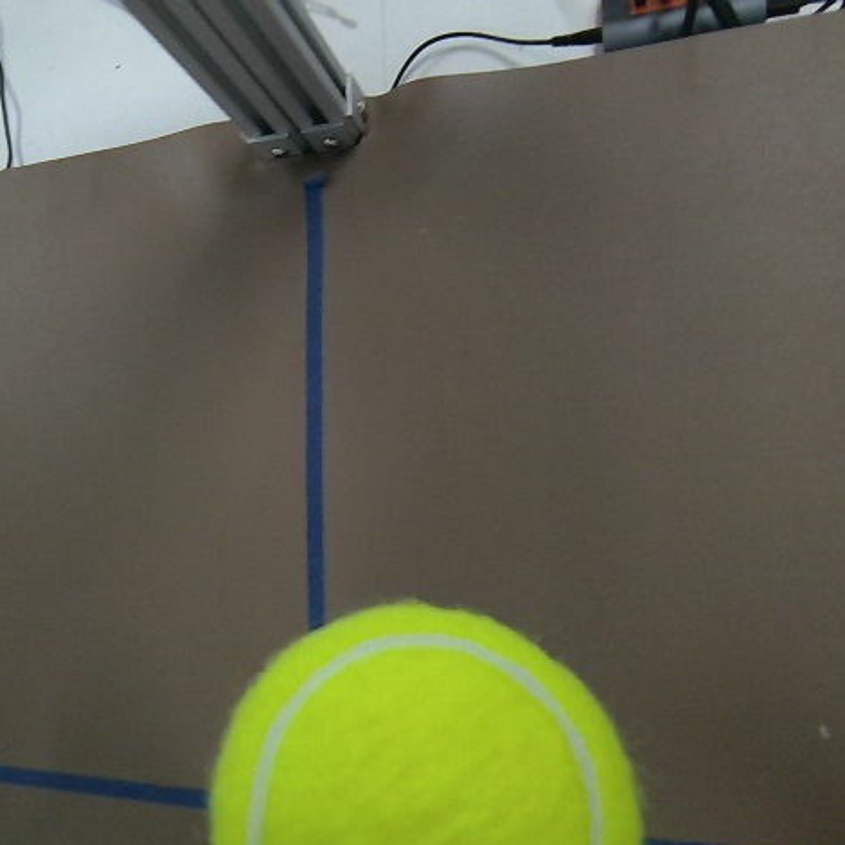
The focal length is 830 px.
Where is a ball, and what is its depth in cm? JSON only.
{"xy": [412, 732], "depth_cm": 11.2}
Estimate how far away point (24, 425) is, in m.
0.535
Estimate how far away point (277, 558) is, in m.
0.459
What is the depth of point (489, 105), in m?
0.454
